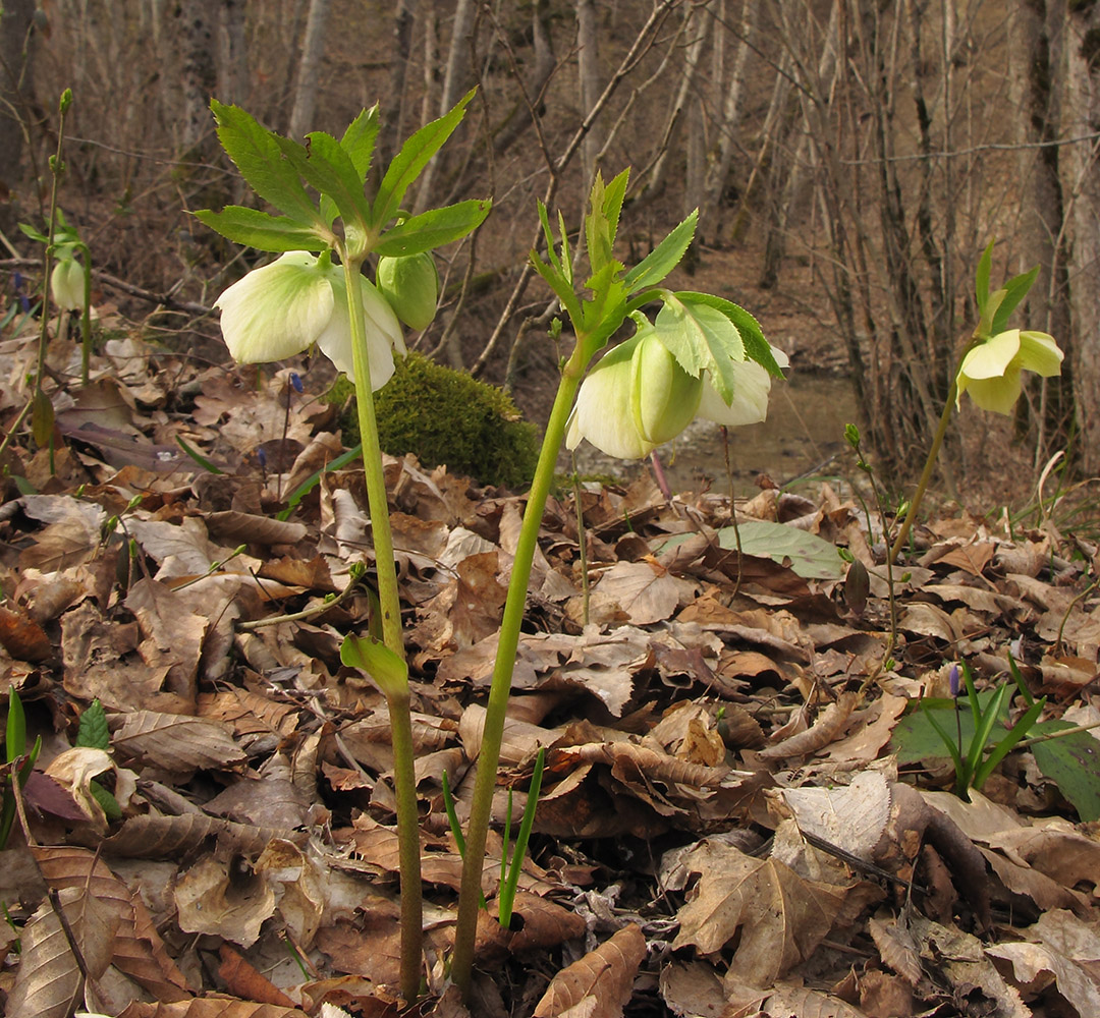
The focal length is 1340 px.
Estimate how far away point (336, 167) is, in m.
0.375
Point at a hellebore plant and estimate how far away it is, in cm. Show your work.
Location: (347, 336)
Opposite edges: (315, 132), (414, 996)
Apparent span = sqrt((414 - 315)^2 + (996 - 132)^2) = 870 px
Physical span: about 25.7 cm
Depth = focal length * physical span / apparent span = 1340 * 25.7 / 870 = 39.6 cm
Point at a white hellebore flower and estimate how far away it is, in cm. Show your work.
Location: (658, 399)
Opposite edges: (574, 410), (785, 363)
Apparent span = sqrt((785 - 574)^2 + (410 - 363)^2) = 216 px
Physical span: about 6.4 cm
Depth = focal length * physical span / apparent span = 1340 * 6.4 / 216 = 39.7 cm
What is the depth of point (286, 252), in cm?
41.6
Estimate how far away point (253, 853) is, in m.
0.474
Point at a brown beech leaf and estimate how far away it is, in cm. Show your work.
Location: (189, 836)
Opposite edges: (104, 842), (308, 834)
Apparent span = sqrt((308 - 104)^2 + (842 - 834)^2) = 204 px
Physical span: about 7.1 cm
Depth = focal length * physical span / apparent span = 1340 * 7.1 / 204 = 46.6 cm
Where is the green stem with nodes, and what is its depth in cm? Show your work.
Location: (393, 641)
Opposite edges: (343, 250), (415, 999)
Apparent span = sqrt((415 - 343)^2 + (999 - 250)^2) = 752 px
Physical span: about 21.6 cm
Depth = focal length * physical span / apparent span = 1340 * 21.6 / 752 = 38.5 cm
